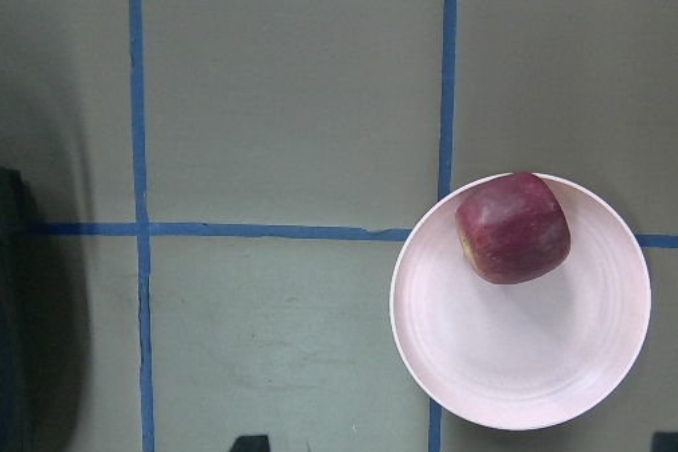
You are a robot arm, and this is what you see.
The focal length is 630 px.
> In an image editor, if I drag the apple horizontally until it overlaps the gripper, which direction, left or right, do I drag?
Left.
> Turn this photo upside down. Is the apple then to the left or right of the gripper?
Left.
